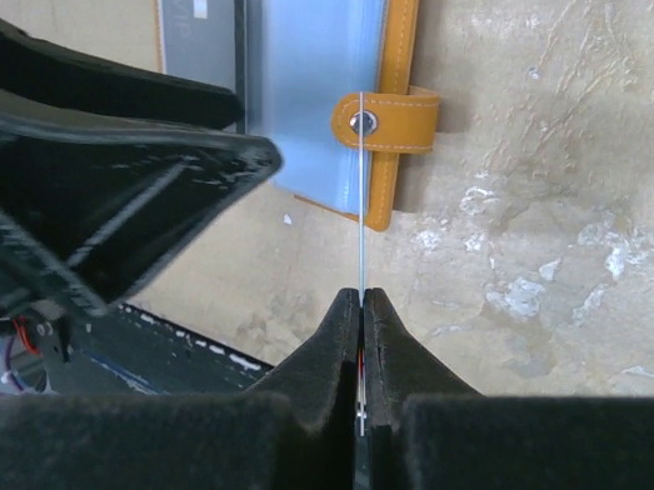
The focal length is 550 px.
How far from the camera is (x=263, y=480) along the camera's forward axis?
0.107ft

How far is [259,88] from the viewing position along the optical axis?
25.3 cm

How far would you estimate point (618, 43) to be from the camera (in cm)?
17.1

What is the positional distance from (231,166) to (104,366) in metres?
0.32

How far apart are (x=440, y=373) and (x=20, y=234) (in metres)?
0.13

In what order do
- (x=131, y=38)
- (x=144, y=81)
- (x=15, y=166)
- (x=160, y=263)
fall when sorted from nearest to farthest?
(x=15, y=166) → (x=160, y=263) → (x=144, y=81) → (x=131, y=38)

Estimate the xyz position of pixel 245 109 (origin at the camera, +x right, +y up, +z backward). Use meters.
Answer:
(-0.038, 0.065, -0.264)

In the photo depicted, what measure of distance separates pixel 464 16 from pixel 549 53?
35 millimetres

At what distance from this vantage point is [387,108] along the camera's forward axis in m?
0.20

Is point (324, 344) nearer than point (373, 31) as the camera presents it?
Yes

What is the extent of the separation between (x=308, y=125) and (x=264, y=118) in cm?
2.8

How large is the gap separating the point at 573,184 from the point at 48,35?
342mm

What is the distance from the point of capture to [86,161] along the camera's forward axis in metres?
0.17

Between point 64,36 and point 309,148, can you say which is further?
point 64,36

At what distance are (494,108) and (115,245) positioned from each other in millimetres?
145

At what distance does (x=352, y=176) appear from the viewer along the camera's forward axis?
0.23m

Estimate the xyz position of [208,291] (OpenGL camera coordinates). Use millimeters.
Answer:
(-74, -29, -348)

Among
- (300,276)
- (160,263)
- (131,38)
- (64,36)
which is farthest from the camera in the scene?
(64,36)

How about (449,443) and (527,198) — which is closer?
(449,443)

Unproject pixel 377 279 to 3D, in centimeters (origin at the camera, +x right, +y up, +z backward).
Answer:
(2.5, -1.7, -26.3)

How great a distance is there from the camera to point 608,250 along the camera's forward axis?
0.633 feet

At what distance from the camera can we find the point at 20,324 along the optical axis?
1.665ft

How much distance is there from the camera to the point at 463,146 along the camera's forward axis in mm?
215
